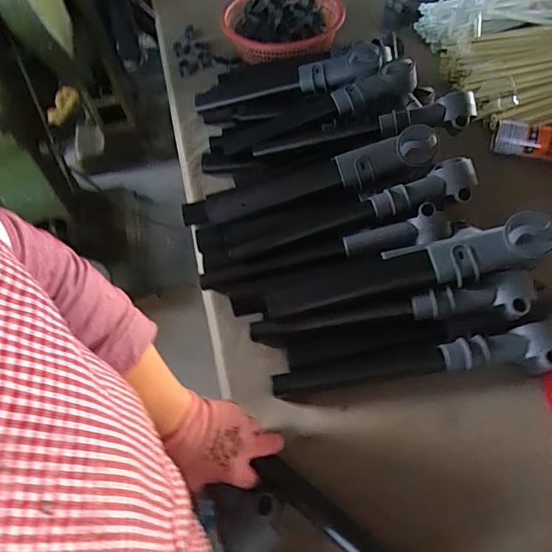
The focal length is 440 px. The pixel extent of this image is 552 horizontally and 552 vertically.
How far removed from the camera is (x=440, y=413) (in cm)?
58.1

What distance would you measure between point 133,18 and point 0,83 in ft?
4.735

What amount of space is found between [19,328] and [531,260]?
0.580m

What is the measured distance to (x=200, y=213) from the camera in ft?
2.613

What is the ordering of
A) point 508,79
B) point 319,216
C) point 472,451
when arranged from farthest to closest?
1. point 508,79
2. point 319,216
3. point 472,451

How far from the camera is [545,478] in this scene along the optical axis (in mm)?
528

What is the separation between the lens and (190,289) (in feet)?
5.111

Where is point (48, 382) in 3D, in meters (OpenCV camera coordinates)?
(-0.112, 0.052, 0.229)

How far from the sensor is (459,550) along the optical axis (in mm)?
496

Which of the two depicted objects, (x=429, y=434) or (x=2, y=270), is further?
(x=429, y=434)

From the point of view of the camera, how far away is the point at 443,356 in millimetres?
583

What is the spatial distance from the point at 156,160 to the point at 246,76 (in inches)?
43.94

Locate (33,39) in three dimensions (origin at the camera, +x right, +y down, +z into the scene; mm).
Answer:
(-601, -590, 1089)

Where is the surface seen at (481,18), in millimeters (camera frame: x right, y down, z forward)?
(504, -630, 1010)

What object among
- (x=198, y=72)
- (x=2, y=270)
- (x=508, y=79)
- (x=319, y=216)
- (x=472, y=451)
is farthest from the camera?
(x=198, y=72)

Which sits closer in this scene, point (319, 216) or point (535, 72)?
point (319, 216)

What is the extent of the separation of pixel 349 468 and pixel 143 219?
4.333ft

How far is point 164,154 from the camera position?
2.033m

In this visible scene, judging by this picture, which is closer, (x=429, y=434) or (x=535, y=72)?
(x=429, y=434)

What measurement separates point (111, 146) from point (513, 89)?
172.2cm

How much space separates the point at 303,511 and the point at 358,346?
217 millimetres

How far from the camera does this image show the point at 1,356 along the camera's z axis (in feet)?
0.709

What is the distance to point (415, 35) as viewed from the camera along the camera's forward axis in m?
1.108
